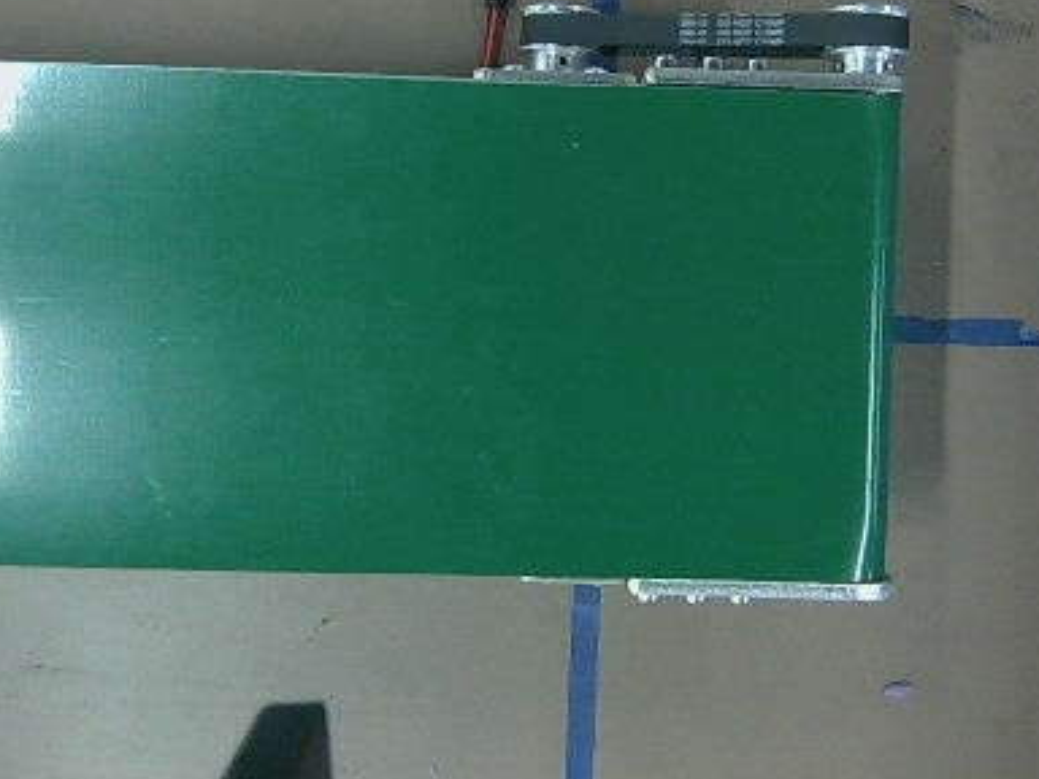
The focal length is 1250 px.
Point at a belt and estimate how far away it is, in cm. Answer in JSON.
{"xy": [307, 317], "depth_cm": 37.6}
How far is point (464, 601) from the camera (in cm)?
44.6
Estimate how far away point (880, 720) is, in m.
0.454
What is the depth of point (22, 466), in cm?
37.1
